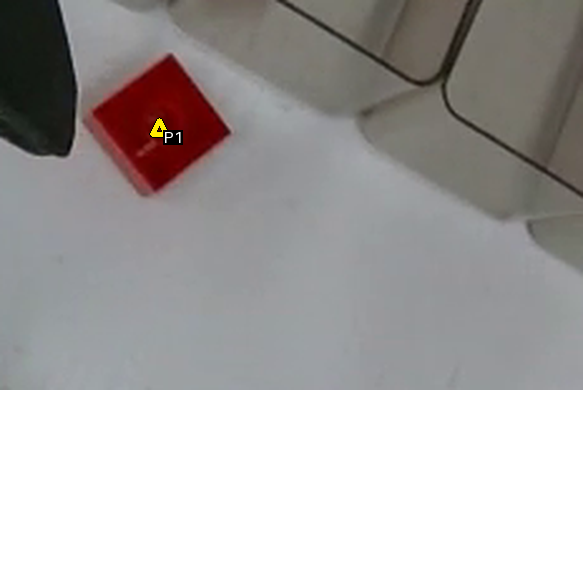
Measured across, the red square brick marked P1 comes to 36 mm.
